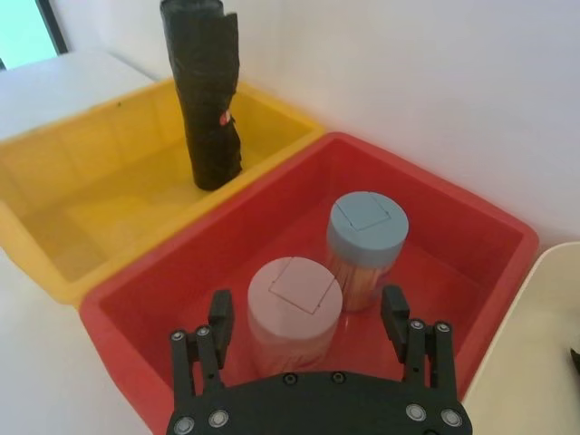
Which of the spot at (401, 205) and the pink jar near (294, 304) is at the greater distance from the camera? the spot at (401, 205)
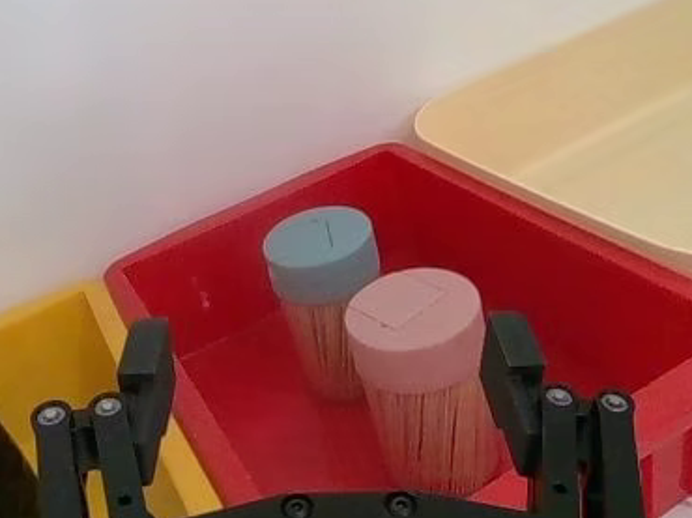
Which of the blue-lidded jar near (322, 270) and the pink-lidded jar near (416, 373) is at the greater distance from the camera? the blue-lidded jar
